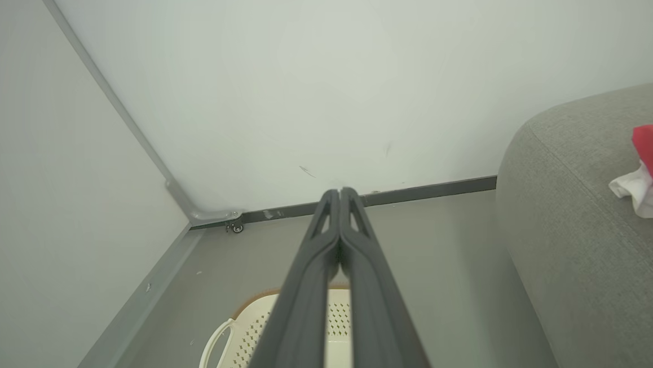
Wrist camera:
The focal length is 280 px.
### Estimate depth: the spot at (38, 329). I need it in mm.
roughly 577mm

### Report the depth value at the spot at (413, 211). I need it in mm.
roughly 851mm

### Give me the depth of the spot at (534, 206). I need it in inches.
roughly 14.9in

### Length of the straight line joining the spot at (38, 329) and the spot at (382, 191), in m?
roughly 0.928m

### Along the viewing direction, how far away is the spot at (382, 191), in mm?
roughly 901mm

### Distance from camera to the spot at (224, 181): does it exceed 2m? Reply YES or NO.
NO

